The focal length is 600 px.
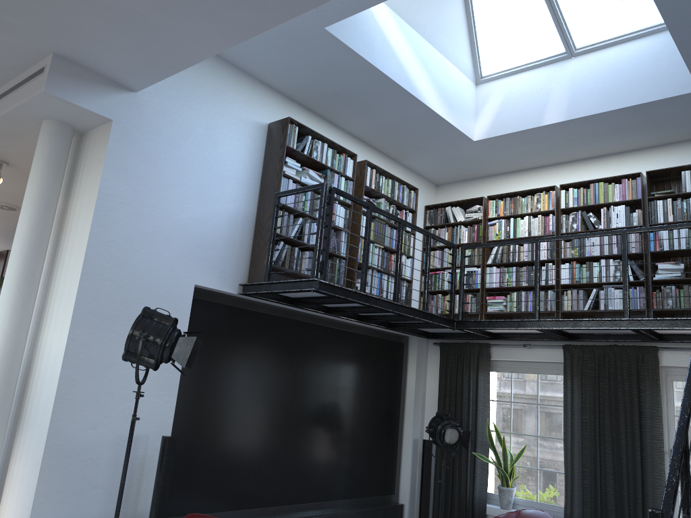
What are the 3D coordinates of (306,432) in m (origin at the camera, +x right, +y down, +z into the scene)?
(-0.40, 1.99, 6.02)

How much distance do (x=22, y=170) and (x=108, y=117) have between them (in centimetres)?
203

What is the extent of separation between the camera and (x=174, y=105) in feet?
16.6

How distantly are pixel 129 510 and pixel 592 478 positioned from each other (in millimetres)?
4346

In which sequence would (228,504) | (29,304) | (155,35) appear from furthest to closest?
(228,504), (29,304), (155,35)

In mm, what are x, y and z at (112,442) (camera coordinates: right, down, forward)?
(-1702, 1512, 4364)

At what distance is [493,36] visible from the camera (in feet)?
21.0

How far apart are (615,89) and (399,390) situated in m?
4.12

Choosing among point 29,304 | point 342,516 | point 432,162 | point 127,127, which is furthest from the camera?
point 432,162

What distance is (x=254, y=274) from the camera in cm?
543

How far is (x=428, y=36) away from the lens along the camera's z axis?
6136mm

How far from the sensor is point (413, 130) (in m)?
6.61

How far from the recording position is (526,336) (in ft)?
22.3

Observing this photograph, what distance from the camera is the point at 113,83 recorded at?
466 centimetres

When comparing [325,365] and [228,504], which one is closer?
[228,504]

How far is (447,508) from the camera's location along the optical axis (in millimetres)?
6849

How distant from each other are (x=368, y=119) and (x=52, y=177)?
321 centimetres

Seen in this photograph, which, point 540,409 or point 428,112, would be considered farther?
point 540,409

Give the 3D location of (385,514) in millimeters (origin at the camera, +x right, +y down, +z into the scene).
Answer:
(452, 3143, 6726)

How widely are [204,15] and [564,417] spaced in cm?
524

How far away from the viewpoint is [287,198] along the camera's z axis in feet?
18.3

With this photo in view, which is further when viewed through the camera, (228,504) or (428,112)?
(428,112)

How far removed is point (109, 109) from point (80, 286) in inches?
54.2
